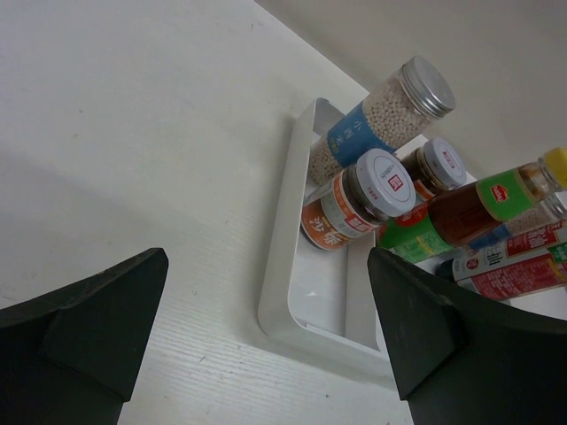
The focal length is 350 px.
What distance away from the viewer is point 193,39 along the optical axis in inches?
14.84

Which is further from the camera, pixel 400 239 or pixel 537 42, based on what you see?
pixel 537 42

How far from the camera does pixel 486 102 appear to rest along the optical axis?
0.59 metres

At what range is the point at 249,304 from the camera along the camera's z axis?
27.2cm

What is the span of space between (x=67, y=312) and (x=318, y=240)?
259mm

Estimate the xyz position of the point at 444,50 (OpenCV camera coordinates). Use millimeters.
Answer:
(263, -262, 537)

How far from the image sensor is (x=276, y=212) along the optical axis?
33.2 cm

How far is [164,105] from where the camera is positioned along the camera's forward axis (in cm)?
31.1

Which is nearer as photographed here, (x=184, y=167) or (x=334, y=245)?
(x=184, y=167)

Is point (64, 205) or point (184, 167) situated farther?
point (184, 167)

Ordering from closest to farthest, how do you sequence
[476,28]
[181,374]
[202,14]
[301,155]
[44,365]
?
[44,365] < [181,374] < [301,155] < [202,14] < [476,28]

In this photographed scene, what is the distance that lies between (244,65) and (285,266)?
0.27 metres

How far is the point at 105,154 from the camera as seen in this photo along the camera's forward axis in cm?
25.8

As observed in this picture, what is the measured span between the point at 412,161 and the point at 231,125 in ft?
0.66

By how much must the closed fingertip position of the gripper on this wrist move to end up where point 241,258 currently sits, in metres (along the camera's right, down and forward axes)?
(-0.025, 0.017, 0.137)

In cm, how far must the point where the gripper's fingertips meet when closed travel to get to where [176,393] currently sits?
12.8

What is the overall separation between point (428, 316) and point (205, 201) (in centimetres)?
22.8

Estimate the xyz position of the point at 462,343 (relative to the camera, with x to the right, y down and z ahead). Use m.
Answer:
(0.040, 0.027, 0.074)

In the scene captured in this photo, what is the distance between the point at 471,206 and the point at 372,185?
98 millimetres

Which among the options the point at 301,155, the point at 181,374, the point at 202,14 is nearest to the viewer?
the point at 181,374

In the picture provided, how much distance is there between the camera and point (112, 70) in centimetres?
29.6

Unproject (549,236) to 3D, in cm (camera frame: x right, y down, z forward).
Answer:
(27.8, 2.0, 34.8)

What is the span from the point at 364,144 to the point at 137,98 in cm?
20.9

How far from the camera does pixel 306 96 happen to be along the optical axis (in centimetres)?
45.9

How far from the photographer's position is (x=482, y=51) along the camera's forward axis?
0.53m

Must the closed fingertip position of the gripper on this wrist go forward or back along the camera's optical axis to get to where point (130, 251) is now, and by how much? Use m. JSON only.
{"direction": "forward", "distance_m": 0.088}

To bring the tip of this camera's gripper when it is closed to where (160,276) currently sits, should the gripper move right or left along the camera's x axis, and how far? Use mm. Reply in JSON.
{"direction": "left", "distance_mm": 44}
